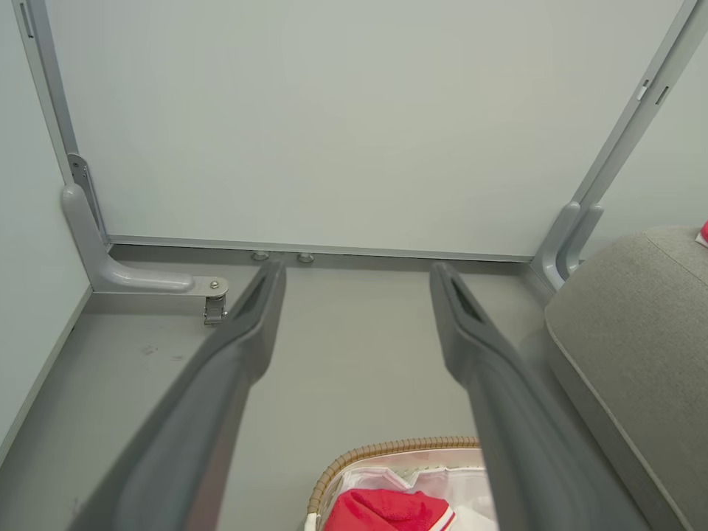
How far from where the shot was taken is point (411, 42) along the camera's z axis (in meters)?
0.538

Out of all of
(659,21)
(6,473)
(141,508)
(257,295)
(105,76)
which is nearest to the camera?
(141,508)

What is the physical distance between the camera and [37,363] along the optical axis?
43.3 cm

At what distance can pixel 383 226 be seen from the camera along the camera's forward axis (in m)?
0.760

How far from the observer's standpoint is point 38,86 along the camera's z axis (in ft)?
1.275

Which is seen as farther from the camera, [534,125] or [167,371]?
[534,125]

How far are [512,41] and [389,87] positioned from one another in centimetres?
21.0

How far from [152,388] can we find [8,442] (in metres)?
0.183

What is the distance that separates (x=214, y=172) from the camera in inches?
24.30

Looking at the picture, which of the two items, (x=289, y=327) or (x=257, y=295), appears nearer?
(x=257, y=295)

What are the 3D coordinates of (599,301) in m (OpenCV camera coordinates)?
(0.377, 0.055, 0.550)

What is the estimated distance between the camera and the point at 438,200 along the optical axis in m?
0.740

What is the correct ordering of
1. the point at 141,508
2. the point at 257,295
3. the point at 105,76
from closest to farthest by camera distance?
1. the point at 141,508
2. the point at 257,295
3. the point at 105,76

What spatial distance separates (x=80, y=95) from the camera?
501 mm

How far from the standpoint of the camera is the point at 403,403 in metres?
0.609

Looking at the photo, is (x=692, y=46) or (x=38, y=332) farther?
(x=692, y=46)

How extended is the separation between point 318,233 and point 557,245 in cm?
57.0

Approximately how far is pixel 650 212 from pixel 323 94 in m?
0.841

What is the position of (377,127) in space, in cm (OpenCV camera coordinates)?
(4.2, -24.2, 61.8)

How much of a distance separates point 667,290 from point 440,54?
0.469 m

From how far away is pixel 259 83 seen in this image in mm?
538

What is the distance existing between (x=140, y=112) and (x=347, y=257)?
1.704 feet

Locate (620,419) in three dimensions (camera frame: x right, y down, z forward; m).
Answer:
(0.378, 0.219, 0.508)
